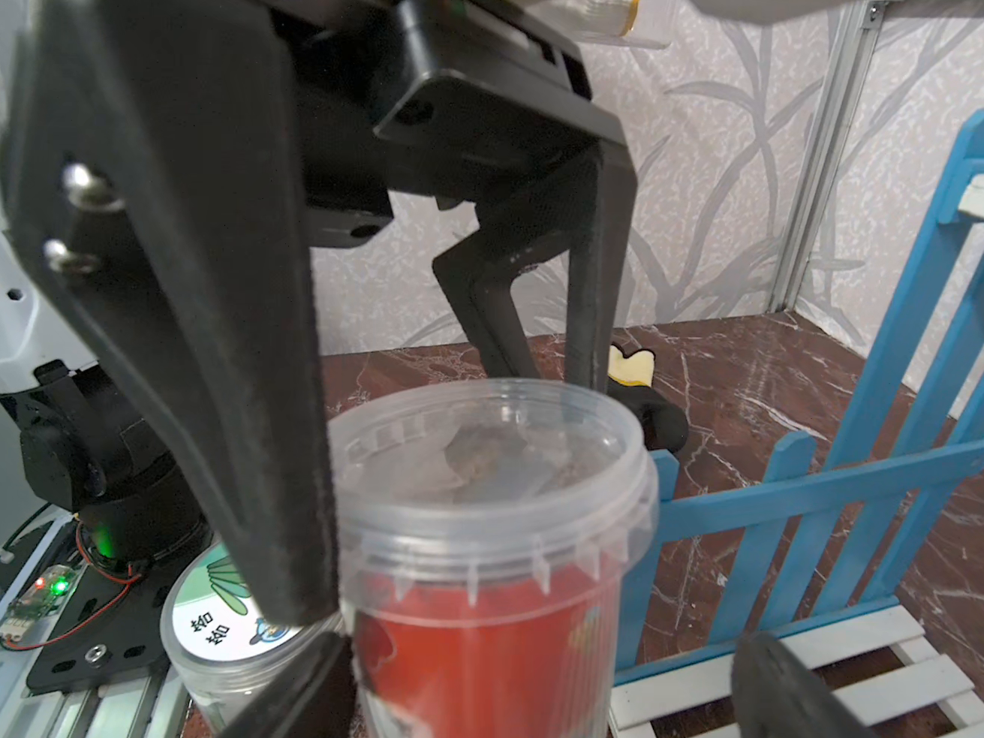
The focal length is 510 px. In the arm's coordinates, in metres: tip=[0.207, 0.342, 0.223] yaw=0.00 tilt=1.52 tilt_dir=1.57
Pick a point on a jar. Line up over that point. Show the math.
Jar: at (492, 612)
Going straight down, the gripper lands at: (544, 653)
Gap right in the picture ≈ -0.008 m
Gap up in the picture ≈ -0.009 m (as if seen from straight overhead; perspective puts the point's pixel above the landing spot)
Picture right, in the arm's axes = (cos(yaw), sin(yaw)) = (cos(0.00), sin(0.00)) = (1.000, 0.000)
Picture up, in the arm's axes = (-sin(yaw), cos(yaw)) = (0.000, 1.000)
Move = gap right × picture right + gap up × picture up = -0.008 × (1.000, 0.000) + (-0.009) × (0.000, 1.000) = (-0.008, -0.009) m
Target = tip + move = (0.207, 0.342) + (-0.008, -0.009) = (0.199, 0.333) m
Length of the move = √((-0.008)² + (-0.009)²) = 0.012 m
Lined up already (within 0.02 m)? 0.012 < 0.02, so yes
